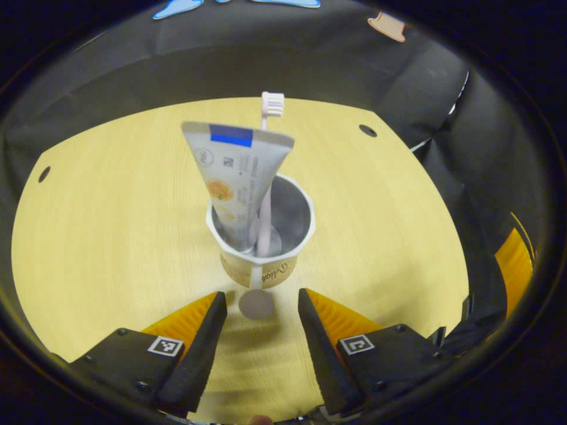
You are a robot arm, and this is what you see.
Question: Compute the depth of the point at [348, 270] in camera coordinates. [mm] Roughly is fine.
Answer: about 263 millimetres

Question: Camera distance of the point at [261, 359] in mm? Roughly is fine.
Answer: about 173 millimetres

Question: Estimate the distance between the camera and the point at [198, 343]. [mm] Roughly is fine.
Answer: about 68 millimetres

Question: Between the point at [261, 359] and the point at [348, 270], how far is it in mm? Roughly is fine.
Answer: about 193 millimetres

Question: how far away is the point at [230, 105] from the camera in this shot
[mm] Roughly is fine.
Answer: about 395 millimetres

